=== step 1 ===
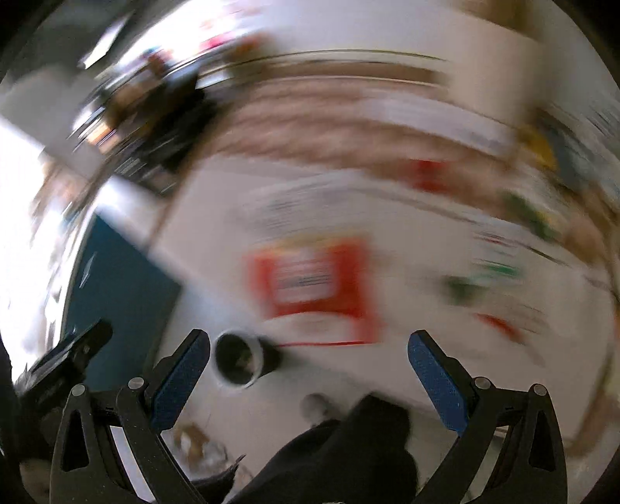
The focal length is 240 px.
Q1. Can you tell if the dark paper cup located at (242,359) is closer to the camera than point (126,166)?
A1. no

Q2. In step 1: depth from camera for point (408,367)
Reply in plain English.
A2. The estimated depth of point (408,367) from the camera is 22.6 cm.

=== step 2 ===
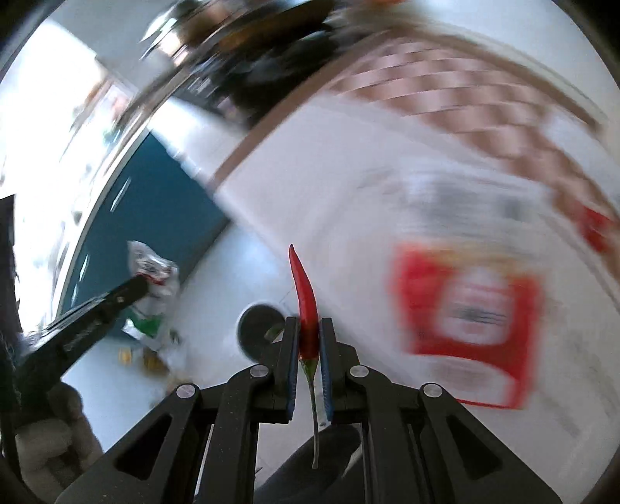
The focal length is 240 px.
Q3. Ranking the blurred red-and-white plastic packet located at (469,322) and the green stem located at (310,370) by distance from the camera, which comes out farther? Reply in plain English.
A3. Between the blurred red-and-white plastic packet located at (469,322) and the green stem located at (310,370), the object deeper in the scene is the blurred red-and-white plastic packet.

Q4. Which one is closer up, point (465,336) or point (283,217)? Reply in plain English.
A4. Comparing point (465,336) with point (283,217), the nearer to the camera is point (465,336).

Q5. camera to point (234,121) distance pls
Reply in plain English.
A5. The image puts point (234,121) at a depth of 34.2 cm.

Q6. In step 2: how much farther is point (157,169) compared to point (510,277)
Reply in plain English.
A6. Relative to the camera, point (157,169) is deeper than point (510,277) by 68.5 cm.

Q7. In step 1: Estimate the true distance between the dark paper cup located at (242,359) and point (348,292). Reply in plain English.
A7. A string stretched from the dark paper cup located at (242,359) to point (348,292) would measure 93.8 cm.

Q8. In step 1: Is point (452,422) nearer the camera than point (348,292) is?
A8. yes

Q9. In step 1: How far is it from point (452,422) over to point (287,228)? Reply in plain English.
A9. Point (452,422) and point (287,228) sit about 29.2 cm from each other.

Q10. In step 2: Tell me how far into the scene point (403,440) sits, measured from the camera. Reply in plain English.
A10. Relative to the camera, point (403,440) sits at a depth of 4.3 cm.

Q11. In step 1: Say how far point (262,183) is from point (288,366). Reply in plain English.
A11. The direct distance between point (262,183) and point (288,366) works out to 92.9 cm.

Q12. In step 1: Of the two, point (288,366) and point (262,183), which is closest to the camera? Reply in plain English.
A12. For point (288,366) versus point (262,183), closer to the camera is point (262,183).

